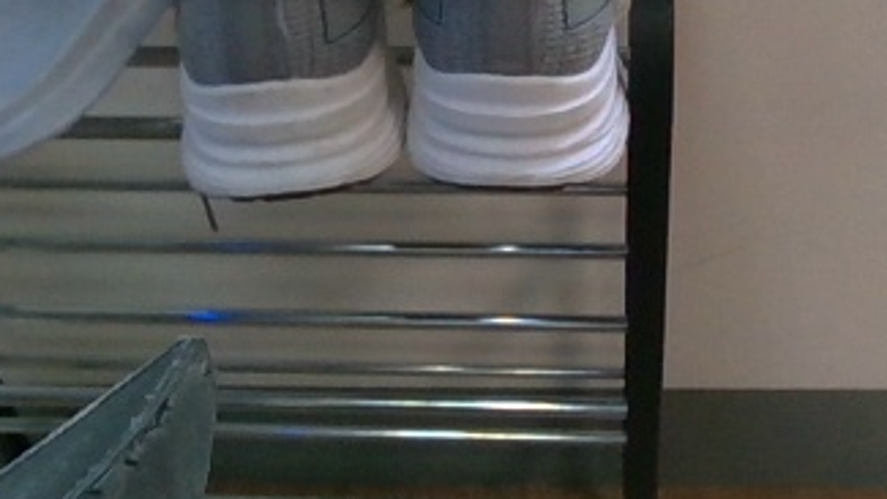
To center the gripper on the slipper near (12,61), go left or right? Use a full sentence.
To center on the slipper near (12,61), the arm must translate left.

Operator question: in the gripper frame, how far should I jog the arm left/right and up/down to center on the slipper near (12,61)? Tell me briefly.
Move 20.2 cm left and 9.3 cm down.

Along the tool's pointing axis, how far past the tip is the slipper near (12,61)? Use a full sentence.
The remaining forward travel before the fingers are even with the slipper near (12,61) is 25.5 cm.

